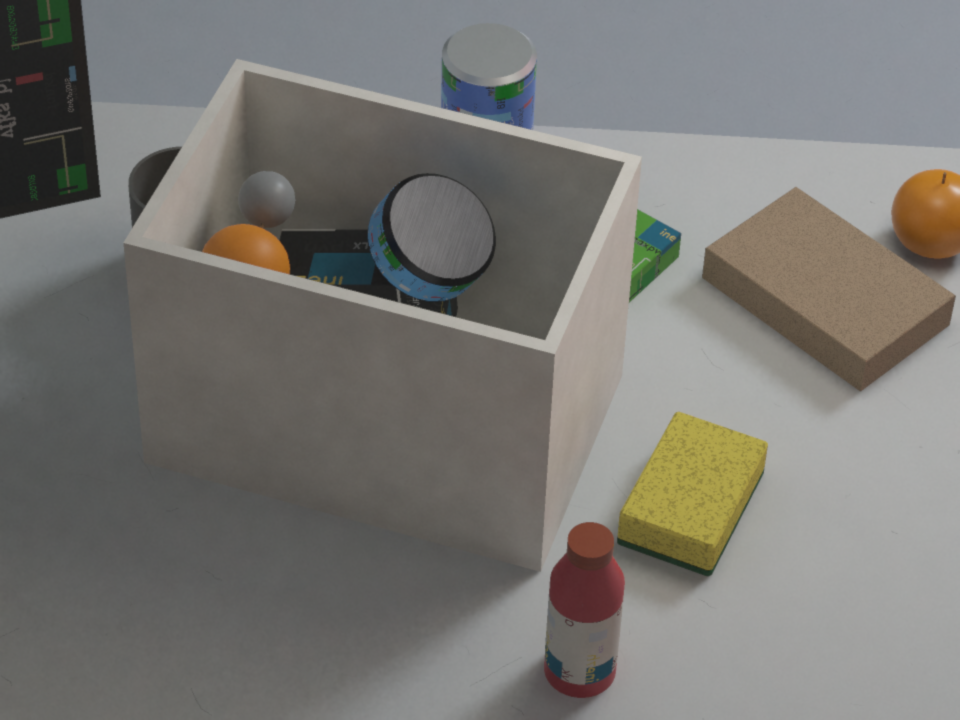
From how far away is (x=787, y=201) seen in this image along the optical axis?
7.084 feet

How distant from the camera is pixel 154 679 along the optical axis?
186.8cm

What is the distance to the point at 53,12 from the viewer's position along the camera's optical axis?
1.869 metres

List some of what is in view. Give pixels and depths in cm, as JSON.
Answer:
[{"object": "ball", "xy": [266, 199], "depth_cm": 192.5}, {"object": "can", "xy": [431, 237], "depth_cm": 189.6}]

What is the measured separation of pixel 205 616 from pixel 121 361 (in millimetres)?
252

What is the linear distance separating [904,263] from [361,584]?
19.74 inches

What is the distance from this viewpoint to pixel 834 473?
2011mm

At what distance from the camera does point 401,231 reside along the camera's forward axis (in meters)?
1.887

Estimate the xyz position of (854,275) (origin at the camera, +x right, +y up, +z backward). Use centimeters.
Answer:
(28.4, 6.4, -210.4)

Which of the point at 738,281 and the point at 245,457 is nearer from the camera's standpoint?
the point at 245,457

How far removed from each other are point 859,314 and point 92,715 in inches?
25.46

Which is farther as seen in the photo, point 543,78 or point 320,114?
point 543,78

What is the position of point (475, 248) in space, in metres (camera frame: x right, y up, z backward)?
(-0.003, 0.077, -1.907)

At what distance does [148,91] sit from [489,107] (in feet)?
4.185

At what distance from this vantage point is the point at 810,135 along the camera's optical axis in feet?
10.918

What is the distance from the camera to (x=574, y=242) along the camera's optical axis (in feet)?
6.490

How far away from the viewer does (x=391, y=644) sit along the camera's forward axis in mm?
1893
